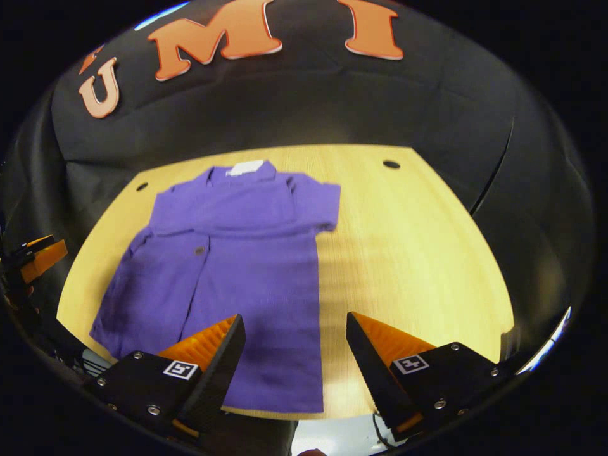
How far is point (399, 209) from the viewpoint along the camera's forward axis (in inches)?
15.57

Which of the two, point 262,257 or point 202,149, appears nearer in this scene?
point 262,257

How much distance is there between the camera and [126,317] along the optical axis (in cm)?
20.9

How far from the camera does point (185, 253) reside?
1.023 ft

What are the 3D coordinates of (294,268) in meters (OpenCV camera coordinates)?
(-0.013, 0.068, 0.298)

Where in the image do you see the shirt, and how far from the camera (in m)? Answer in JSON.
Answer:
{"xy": [235, 265], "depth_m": 0.300}

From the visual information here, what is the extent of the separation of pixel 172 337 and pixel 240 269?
0.535 feet

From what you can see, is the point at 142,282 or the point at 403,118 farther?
the point at 403,118

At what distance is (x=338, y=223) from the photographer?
14.53 inches

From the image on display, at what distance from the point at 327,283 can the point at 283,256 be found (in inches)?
3.28

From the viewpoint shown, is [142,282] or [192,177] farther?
[192,177]

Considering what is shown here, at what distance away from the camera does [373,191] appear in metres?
0.44

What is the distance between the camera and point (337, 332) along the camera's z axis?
0.748 ft

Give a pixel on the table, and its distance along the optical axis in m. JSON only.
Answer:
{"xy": [420, 253], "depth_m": 0.312}

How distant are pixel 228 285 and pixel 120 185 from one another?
808 millimetres

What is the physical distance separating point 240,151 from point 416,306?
687mm

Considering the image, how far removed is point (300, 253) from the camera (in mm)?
317

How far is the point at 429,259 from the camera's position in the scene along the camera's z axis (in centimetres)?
30.1

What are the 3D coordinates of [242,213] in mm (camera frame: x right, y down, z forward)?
(-121, -34, 385)
